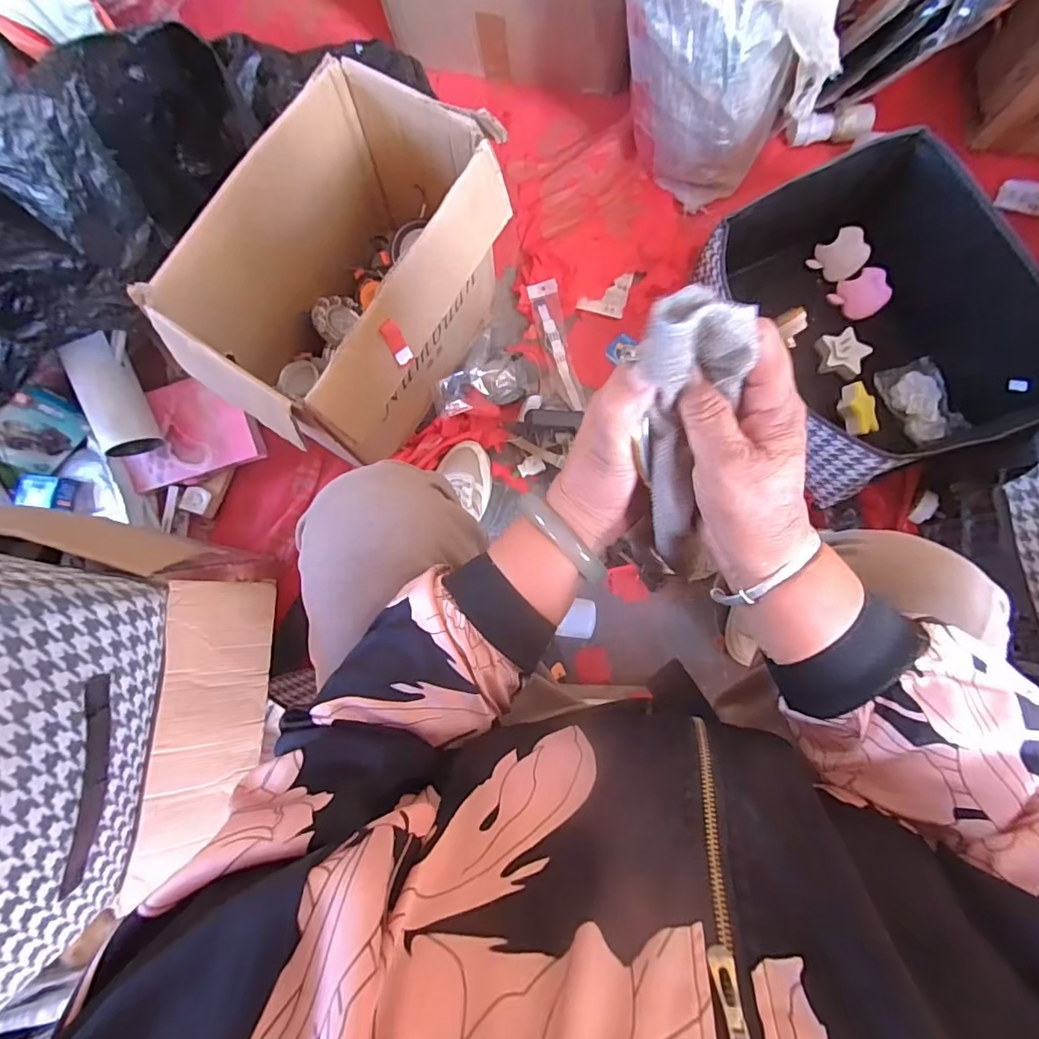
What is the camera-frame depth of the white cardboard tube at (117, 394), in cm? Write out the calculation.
Edges: (86, 336), (134, 455)
Real span across the line of sight: about 17.9 cm
Span in the image = sqrt((134 - 86)^2 + (455 - 336)^2) = 128 px
Focal length: about 510 px
Depth = focal length * real span / span in the image = 510 * 17.9 / 128 = 71.3 cm
